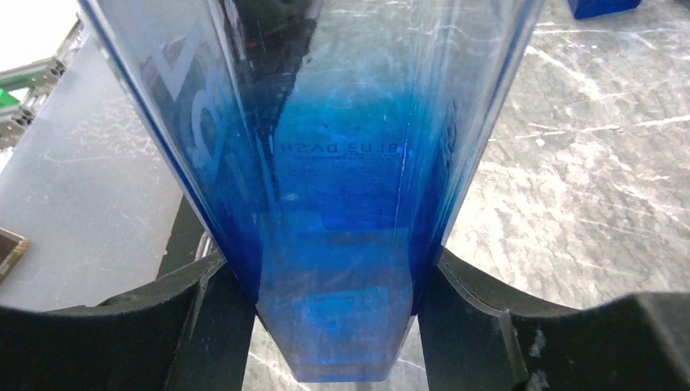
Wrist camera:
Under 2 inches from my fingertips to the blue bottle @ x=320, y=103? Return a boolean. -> false
